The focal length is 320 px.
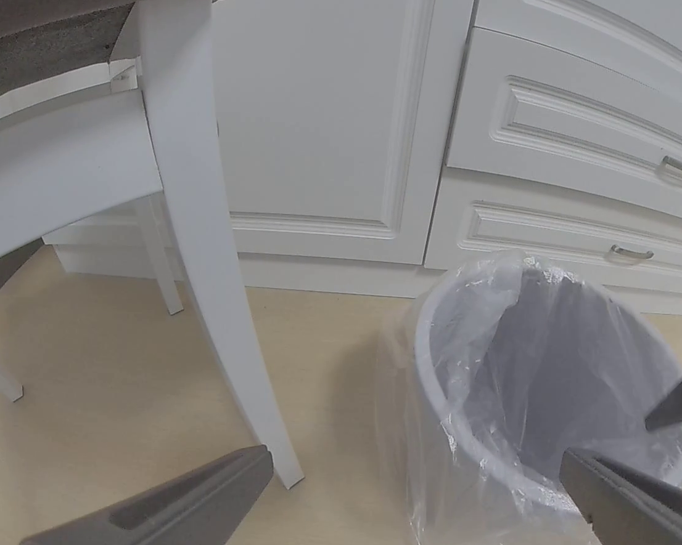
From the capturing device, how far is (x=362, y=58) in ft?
1.158

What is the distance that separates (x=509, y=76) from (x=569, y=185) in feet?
0.610

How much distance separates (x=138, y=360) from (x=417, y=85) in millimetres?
567

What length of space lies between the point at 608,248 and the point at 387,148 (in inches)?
17.05

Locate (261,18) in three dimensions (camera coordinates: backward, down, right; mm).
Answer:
(-335, -306, -110)

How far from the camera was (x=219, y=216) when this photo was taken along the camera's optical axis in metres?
0.138

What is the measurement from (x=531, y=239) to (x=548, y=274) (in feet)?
0.810

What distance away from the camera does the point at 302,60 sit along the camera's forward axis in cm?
36.3

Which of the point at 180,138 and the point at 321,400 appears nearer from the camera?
the point at 180,138

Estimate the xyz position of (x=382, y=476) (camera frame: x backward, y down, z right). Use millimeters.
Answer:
(-335, 243, 40)

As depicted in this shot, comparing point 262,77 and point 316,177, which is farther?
point 316,177

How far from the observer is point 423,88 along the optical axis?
0.363 m

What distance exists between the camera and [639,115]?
29.8 cm

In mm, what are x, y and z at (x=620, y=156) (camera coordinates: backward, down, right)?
(-342, -184, 396)

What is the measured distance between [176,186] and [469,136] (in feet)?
1.225

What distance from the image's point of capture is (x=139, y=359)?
0.476m

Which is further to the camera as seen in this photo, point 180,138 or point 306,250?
point 306,250

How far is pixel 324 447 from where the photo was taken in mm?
369

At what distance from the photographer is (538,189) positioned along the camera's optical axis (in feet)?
1.351

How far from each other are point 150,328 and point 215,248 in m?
0.485

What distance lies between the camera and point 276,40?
0.351m
